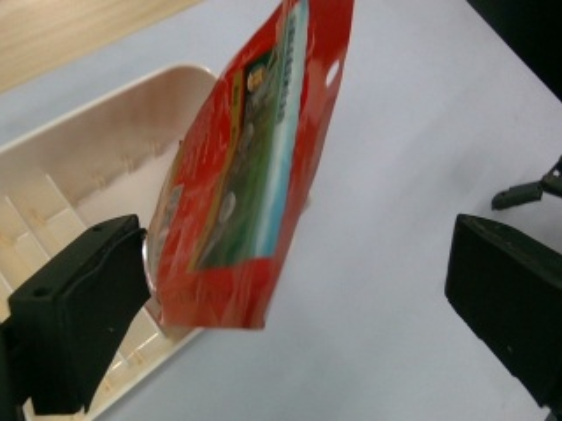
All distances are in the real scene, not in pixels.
| distance from point column 194, row 85 to point column 306, row 239 | 15.4 cm |
| distance from point column 62, row 274 to point column 389, row 237 | 31.6 cm |
| distance from point column 374, row 304 to point column 543, row 127 | 30.9 cm |
| point column 194, row 85 z-depth | 25.6 cm |
| point column 62, row 274 camera depth | 6.8 cm |
| point column 374, row 304 camera depth | 33.1 cm |
| point column 4, row 141 depth (from camera) | 27.9 cm |
